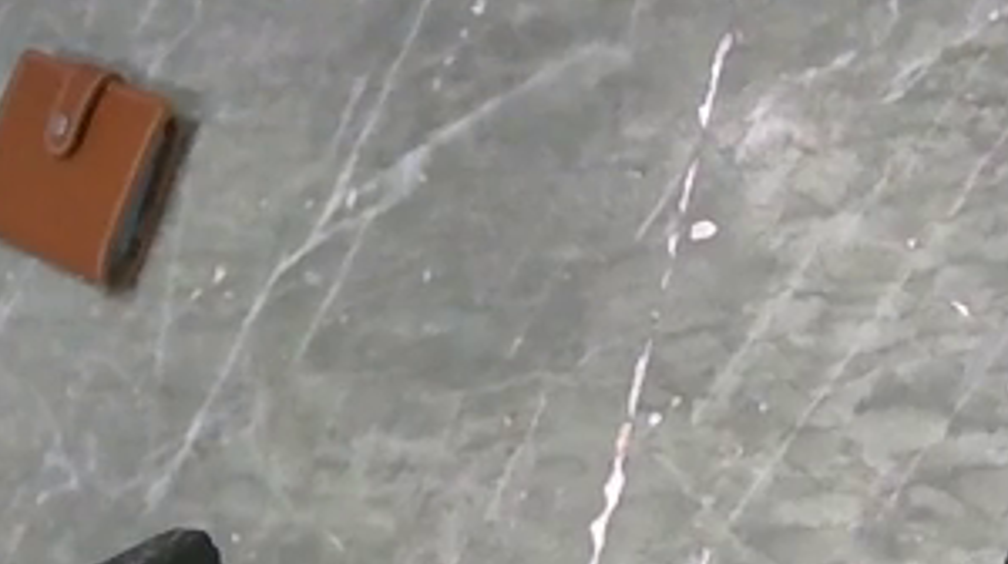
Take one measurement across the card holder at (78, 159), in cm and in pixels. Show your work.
Actual size ≈ 8.1 cm
Edges: (39, 258), (117, 72)
Apparent size = sqrt((117 - 39)^2 + (258 - 72)^2) = 202 px
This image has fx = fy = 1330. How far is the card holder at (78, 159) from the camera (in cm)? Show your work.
Distance from the camera = focal length * actual size / apparent size = 1330 * 8.1 / 202 = 53.3 cm
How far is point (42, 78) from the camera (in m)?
0.549
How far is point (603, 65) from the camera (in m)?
0.437
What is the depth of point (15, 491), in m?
0.542
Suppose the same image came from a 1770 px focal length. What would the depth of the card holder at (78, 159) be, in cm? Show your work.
Distance from the camera = focal length * actual size / apparent size = 1770 * 8.1 / 202 = 71.0 cm
